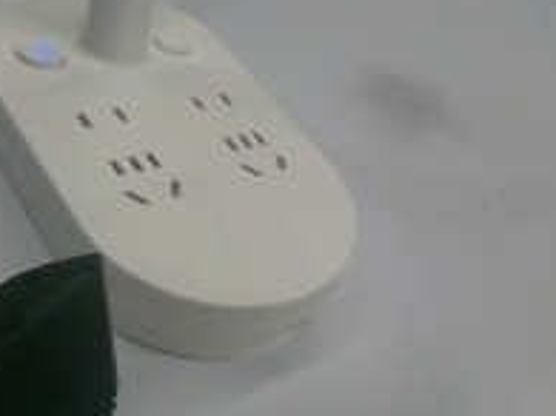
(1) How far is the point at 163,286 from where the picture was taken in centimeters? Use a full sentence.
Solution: The picture puts the point at 163,286 at a depth of 18.1 cm.
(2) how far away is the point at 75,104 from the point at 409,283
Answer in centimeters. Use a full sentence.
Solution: The estimated distance from the point at 75,104 to the point at 409,283 is 14.5 cm.
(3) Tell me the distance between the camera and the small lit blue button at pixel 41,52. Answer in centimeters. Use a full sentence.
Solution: The distance between the lens and the small lit blue button at pixel 41,52 is 23.5 cm.
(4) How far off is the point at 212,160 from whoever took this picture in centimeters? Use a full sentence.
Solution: The point at 212,160 lies at roughly 22.3 cm from the camera.
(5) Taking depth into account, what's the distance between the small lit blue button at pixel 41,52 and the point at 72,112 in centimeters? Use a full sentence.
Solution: The real-world distance between the small lit blue button at pixel 41,52 and the point at 72,112 is approximately 3.1 cm.
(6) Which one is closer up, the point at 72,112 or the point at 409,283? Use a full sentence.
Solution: Of the two, the point at 72,112 and the point at 409,283, the one nearest the camera is the point at 72,112.
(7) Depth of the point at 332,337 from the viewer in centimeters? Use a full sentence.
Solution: The point at 332,337 has a depth from the camera of 22.5 cm.
